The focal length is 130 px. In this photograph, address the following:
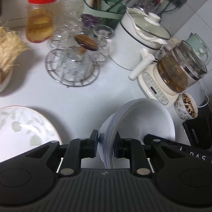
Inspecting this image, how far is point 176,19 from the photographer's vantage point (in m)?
0.643

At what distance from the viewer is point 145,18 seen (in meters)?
0.338

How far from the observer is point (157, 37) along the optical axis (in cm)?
32.5

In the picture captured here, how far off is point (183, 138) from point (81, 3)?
64.0 cm

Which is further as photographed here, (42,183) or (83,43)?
(83,43)

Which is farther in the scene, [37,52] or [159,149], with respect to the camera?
[37,52]

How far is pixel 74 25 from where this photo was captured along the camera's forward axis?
27.7cm

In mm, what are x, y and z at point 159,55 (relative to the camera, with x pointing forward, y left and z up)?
(581, -272, 251)

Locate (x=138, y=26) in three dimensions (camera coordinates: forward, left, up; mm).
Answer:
(317, -96, 231)

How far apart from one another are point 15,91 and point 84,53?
0.202 m

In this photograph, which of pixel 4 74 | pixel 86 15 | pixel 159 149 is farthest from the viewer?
pixel 86 15

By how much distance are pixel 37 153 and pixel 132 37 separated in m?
0.385

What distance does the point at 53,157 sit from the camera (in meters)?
0.078

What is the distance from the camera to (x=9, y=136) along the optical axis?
0.216m

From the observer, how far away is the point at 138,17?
13.32 inches

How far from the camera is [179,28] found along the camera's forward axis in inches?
30.14

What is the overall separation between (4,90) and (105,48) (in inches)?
11.89

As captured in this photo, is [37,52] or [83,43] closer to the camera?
[83,43]

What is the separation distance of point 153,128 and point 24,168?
0.177 meters

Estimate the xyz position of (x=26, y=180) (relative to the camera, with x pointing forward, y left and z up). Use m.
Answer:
(0.047, 0.038, -0.037)

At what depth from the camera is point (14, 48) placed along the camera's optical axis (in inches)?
8.44

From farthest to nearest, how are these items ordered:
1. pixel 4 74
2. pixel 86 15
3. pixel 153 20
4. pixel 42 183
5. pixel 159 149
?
pixel 153 20
pixel 86 15
pixel 4 74
pixel 159 149
pixel 42 183

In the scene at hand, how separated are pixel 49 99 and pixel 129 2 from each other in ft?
1.577
